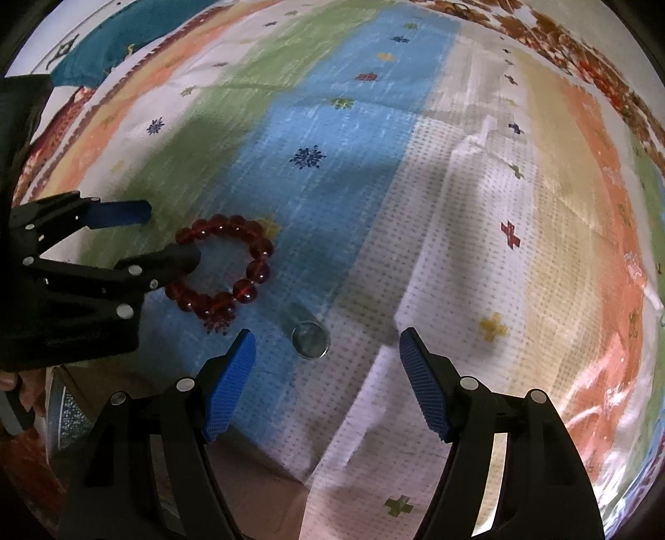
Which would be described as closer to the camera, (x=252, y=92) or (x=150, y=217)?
(x=150, y=217)

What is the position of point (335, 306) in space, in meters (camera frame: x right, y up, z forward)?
(0.002, -0.018, 0.130)

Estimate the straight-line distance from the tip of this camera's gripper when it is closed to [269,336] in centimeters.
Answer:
3.4

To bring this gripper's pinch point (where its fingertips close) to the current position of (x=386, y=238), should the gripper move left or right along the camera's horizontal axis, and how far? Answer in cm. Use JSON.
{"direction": "right", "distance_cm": 2.9}

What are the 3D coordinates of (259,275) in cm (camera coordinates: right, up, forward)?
(-3.9, -0.2, 13.6)

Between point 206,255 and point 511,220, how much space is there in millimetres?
194

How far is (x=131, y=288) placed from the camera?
0.087 metres

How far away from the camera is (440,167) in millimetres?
146

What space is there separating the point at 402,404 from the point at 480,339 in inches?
2.10

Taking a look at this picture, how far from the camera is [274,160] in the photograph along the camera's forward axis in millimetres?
162

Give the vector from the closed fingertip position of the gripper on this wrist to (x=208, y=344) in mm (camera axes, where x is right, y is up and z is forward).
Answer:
(-71, -5, 1)

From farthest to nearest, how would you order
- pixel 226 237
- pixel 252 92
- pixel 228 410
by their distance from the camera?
pixel 252 92
pixel 226 237
pixel 228 410

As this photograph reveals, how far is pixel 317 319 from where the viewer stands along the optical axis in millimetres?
129

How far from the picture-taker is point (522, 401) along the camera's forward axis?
6.4 cm

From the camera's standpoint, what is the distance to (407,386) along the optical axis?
4.52 inches

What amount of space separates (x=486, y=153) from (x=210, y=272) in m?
0.203

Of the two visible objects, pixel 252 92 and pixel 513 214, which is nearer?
pixel 513 214

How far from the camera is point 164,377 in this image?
0.125 metres

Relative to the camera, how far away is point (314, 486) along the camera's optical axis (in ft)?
0.344

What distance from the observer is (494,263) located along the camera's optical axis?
125mm

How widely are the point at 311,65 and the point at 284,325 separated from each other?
24.2 cm

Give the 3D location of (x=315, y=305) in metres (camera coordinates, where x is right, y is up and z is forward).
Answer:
(-0.008, -0.017, 0.132)

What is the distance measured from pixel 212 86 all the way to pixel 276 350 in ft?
0.880

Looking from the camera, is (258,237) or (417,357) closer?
(417,357)

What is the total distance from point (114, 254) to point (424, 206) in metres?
0.226

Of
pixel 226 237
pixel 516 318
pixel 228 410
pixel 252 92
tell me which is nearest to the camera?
pixel 228 410

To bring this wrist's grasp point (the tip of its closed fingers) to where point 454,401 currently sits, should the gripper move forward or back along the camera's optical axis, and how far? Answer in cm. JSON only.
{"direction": "back", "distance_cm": 6.1}
